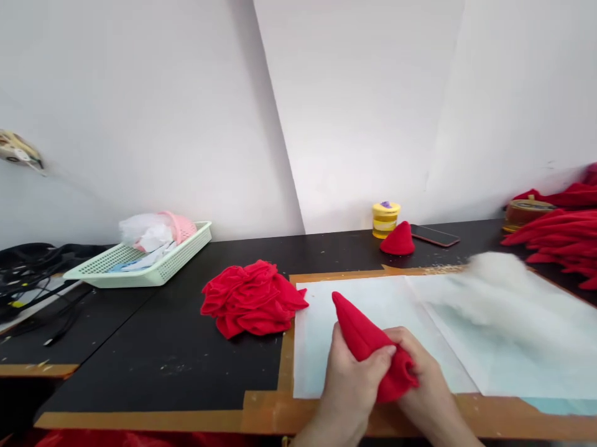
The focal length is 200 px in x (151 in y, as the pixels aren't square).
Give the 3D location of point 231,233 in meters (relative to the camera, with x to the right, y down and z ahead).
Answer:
(-0.267, 0.050, 0.778)

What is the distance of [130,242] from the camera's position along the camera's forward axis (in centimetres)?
70.5

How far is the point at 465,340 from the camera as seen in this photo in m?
0.320

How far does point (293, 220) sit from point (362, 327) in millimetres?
512

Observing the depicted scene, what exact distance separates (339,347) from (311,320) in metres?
0.159

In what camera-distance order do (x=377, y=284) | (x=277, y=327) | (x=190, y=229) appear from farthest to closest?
(x=190, y=229) → (x=377, y=284) → (x=277, y=327)

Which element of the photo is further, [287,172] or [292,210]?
[292,210]

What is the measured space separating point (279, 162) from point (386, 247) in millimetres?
470

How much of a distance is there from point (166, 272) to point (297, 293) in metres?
0.404

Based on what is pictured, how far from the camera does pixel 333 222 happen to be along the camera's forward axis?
708 mm

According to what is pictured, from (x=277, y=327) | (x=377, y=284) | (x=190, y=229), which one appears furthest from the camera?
(x=190, y=229)

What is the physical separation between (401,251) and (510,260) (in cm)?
21.0

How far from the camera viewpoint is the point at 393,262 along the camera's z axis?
54.9 cm

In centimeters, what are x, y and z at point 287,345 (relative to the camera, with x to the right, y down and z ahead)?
(-2.0, 29.3, 35.5)

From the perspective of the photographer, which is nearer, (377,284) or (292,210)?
(377,284)

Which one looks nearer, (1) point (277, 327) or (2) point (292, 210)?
(1) point (277, 327)

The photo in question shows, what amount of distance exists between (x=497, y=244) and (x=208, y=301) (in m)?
0.803

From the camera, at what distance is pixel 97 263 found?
60.9 cm

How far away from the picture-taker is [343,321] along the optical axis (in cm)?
27.1

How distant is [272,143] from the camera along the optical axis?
57.3 cm

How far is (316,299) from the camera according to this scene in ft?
1.462

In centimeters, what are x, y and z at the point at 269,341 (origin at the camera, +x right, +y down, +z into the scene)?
(-5.5, 29.2, 36.6)

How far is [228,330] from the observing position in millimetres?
374
